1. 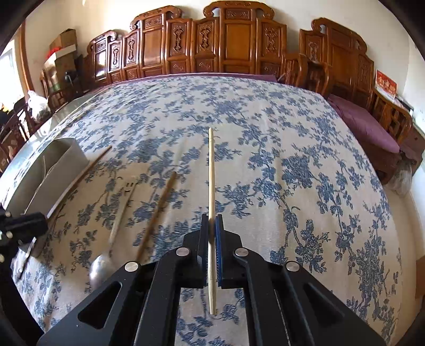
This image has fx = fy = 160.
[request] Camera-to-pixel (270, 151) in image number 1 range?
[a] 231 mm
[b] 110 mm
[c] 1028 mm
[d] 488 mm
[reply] [a]
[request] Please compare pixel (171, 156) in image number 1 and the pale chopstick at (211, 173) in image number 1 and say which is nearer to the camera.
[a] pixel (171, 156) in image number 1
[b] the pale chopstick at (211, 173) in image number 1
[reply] [b]
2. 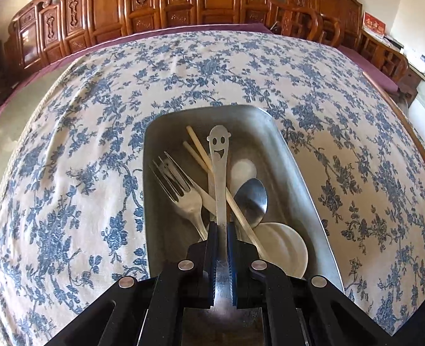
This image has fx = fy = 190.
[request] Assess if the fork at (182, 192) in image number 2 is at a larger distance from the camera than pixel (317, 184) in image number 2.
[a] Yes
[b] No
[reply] [b]
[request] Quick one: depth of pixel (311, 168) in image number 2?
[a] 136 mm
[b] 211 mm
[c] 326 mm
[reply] [b]
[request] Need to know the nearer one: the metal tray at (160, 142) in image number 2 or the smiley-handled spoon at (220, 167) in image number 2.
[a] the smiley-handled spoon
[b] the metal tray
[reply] [a]
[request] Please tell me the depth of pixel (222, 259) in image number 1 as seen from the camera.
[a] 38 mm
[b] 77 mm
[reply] [b]
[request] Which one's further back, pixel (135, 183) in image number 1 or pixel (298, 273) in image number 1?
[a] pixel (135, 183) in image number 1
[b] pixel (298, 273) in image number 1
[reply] [a]
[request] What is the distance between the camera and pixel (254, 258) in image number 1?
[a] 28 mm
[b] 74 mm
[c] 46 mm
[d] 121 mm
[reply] [b]
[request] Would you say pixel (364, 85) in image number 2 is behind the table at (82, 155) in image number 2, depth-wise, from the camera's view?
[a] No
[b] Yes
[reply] [b]
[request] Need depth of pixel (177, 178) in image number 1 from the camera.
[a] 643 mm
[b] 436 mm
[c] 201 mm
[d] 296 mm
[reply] [c]
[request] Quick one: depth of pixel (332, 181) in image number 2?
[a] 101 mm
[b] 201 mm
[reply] [b]
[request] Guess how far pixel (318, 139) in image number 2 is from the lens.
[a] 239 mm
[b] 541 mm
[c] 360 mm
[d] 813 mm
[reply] [a]
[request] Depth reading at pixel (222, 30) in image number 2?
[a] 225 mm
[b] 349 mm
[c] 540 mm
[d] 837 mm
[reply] [d]
